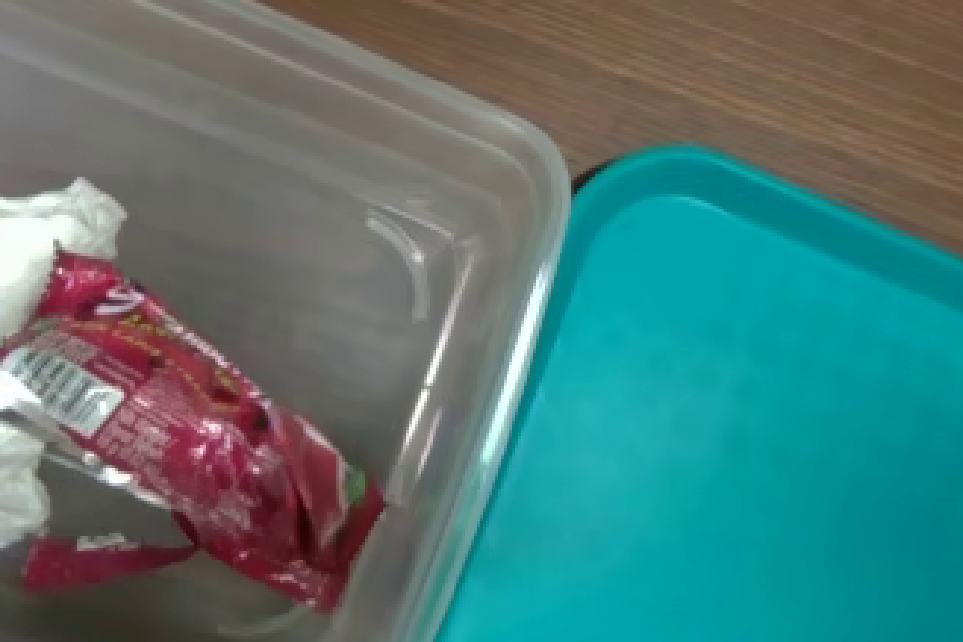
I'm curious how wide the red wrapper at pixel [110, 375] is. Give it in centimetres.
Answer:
Close to 4.2 centimetres.
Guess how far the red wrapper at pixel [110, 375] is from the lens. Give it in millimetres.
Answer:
About 250 millimetres from the camera.
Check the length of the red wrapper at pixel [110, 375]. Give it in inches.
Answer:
4.7 inches end to end.
